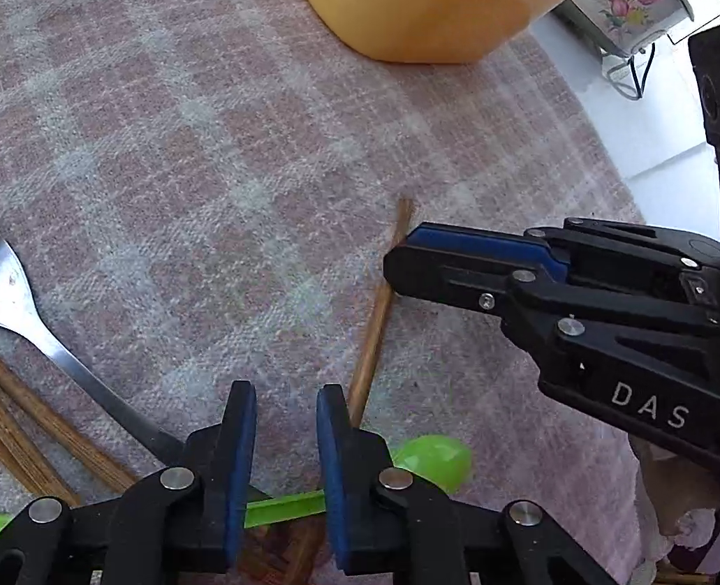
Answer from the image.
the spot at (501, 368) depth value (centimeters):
18.0
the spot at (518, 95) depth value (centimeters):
24.8
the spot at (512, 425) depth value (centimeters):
17.7
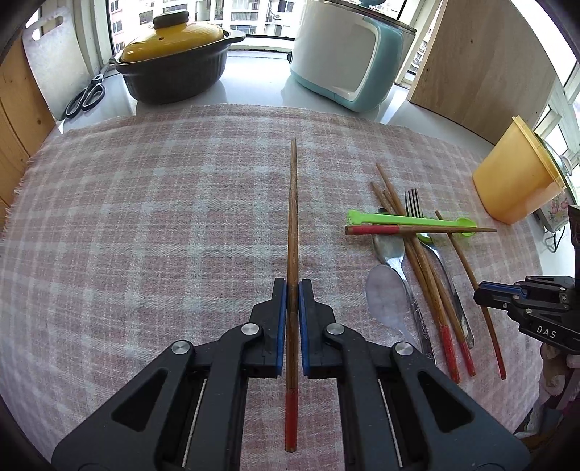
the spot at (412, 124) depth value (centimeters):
30.0
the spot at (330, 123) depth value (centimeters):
24.5
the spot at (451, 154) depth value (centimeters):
28.4
